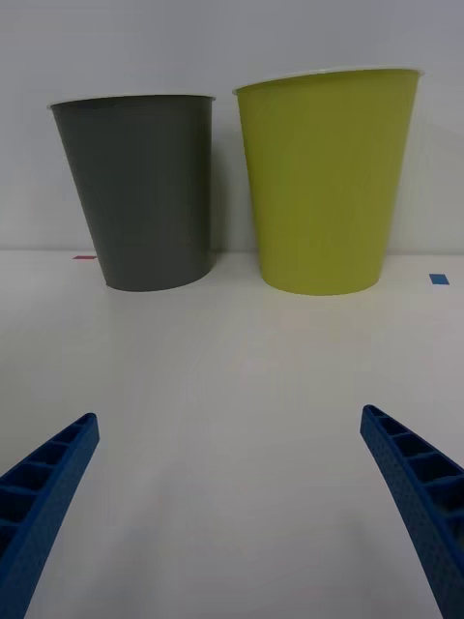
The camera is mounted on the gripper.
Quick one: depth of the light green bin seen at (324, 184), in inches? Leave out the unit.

15.5

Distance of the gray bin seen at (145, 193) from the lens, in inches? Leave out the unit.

17.6

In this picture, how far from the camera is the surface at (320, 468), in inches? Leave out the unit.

8.8

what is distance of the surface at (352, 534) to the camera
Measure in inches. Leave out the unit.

7.3

